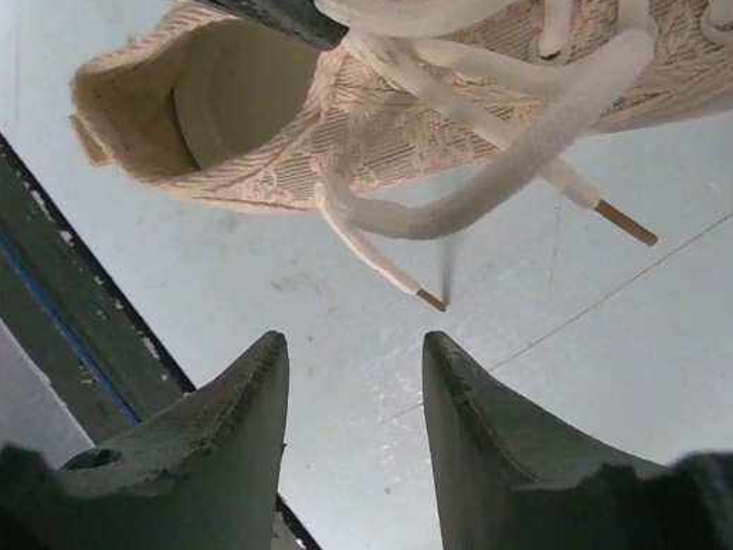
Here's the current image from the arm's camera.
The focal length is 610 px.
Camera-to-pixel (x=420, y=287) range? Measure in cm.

23.0 centimetres

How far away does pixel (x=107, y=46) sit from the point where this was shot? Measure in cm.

26.7 centimetres

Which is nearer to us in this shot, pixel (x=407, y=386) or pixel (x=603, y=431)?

pixel (x=603, y=431)

